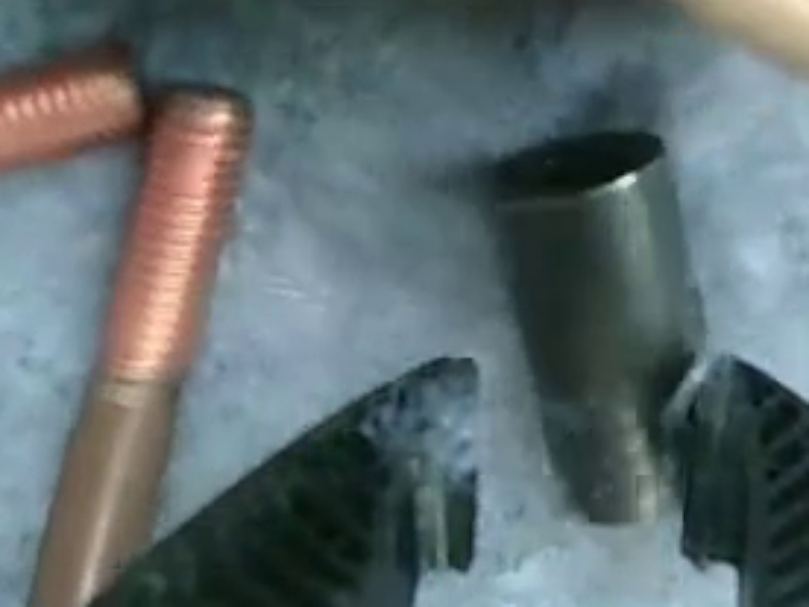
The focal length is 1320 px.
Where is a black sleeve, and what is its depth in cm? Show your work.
Pixel: (596, 294)
Opposite edges: (569, 137), (657, 514)
Size in pixels = √((657 − 569)² + (514 − 137)²) = 387 px
True size ≈ 3.6 cm
Distance from the camera = focal length × true size / size in pixels = 1320 × 3.6 / 387 = 12.3 cm
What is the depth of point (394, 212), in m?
0.133
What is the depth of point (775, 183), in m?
0.133
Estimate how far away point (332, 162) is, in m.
0.131
